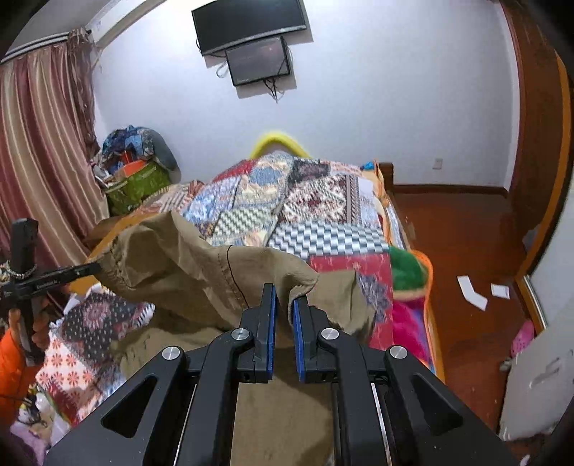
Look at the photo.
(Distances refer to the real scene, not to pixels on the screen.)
Input: Measure the straight-line distance from the spot at pixel column 275, row 150 to the spot at pixel column 446, row 166.
Output: 134.9 centimetres.
Input: At what distance from the camera does the spot at pixel column 248, row 157 appear?
Output: 158.2 centimetres.
Input: Depth-wise, how much farther is the spot at pixel column 111, row 229 than the spot at pixel column 285, row 196?
Output: 40.0 centimetres.
